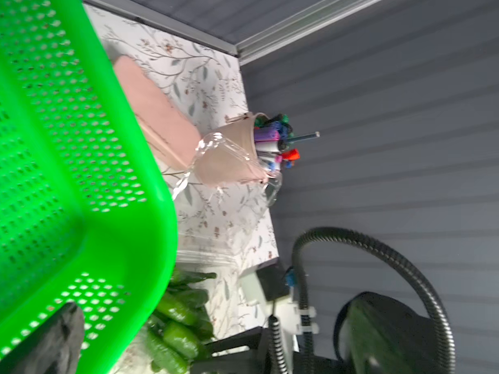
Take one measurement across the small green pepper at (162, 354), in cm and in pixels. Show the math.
Actual span ≈ 5.8 cm
Edges: (145, 340), (184, 373)
Span in pixels = √((184 − 145)² + (373 − 340)²) = 51 px
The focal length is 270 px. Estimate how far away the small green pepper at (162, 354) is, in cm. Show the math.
Depth = focal length × actual span ÷ span in pixels = 270 × 5.8 ÷ 51 = 30.7 cm
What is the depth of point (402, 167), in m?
0.538
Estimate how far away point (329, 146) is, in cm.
61.2
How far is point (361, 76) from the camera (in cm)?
56.2
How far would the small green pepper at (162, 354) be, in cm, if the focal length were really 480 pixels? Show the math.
Depth = focal length × actual span ÷ span in pixels = 480 × 5.8 ÷ 51 = 54.6 cm
